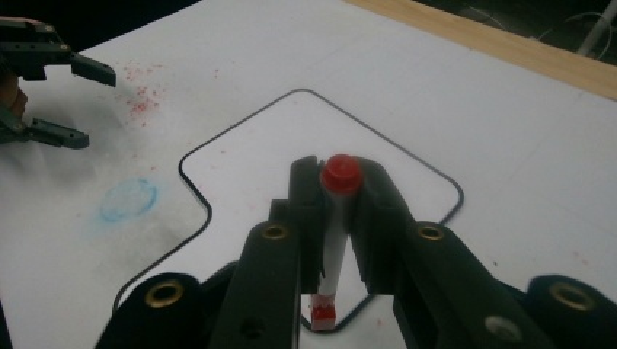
Prompt: i need the depth for the point at <351, 18>
[centimetres] Digits only.
Response: 43.9

Prompt: I want to know how far the point at <159, 111> is from the camera. [centimetres] Digits only.
Response: 34.5

Prompt: how far away is the point at <342, 63> from the camera in this shot
[centimetres] Digits only.
Response: 37.4

